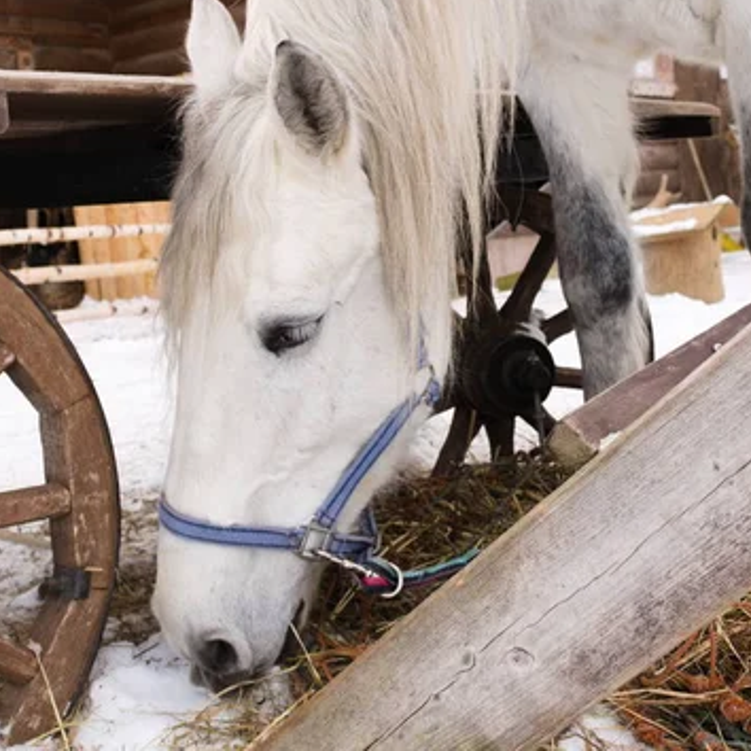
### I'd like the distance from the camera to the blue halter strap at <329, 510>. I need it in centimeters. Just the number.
180.3

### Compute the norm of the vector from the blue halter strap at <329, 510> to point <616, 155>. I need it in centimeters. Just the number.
89.2

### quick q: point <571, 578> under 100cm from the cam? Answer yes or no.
no

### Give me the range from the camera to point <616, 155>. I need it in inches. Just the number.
95.9

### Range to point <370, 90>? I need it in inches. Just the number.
71.2

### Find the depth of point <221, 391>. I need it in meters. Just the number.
1.741

